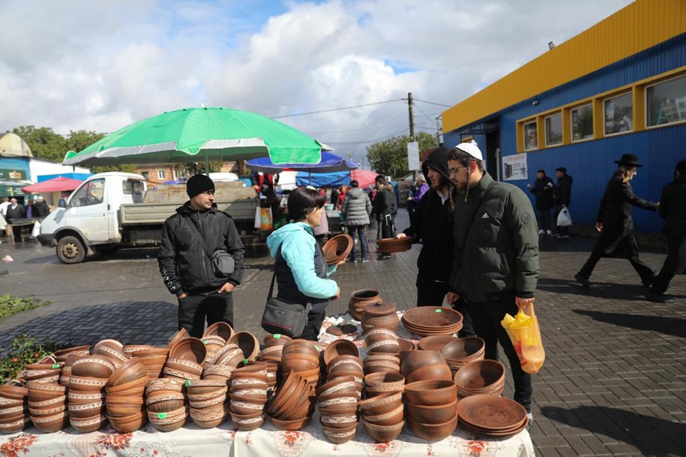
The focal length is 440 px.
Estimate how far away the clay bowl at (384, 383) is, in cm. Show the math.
Opposite edges: (363, 386), (404, 379)
Physical span ≈ 20.9 cm
Span in pixels = √((404 − 363)² + (386 − 379)²) = 42 px
Depth = focal length × physical span ÷ span in pixels = 440 × 20.9 ÷ 42 = 219.0 cm
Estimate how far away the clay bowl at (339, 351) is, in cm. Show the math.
Opposite edges: (323, 356), (357, 347)
Physical span ≈ 22.6 cm
Span in pixels = √((357 − 323)² + (356 − 347)²) = 35 px
Depth = focal length × physical span ÷ span in pixels = 440 × 22.6 ÷ 35 = 284.1 cm
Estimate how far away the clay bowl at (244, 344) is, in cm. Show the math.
Opposite edges: (234, 333), (257, 354)
Physical span ≈ 22.1 cm
Span in pixels = √((257 − 234)² + (354 − 333)²) = 31 px
Depth = focal length × physical span ÷ span in pixels = 440 × 22.1 ÷ 31 = 313.7 cm
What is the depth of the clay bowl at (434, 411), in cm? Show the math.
Opposite edges: (405, 413), (456, 412)
Physical span ≈ 23.9 cm
Span in pixels = √((456 − 405)² + (413 − 412)²) = 51 px
Depth = focal length × physical span ÷ span in pixels = 440 × 23.9 ÷ 51 = 206.2 cm
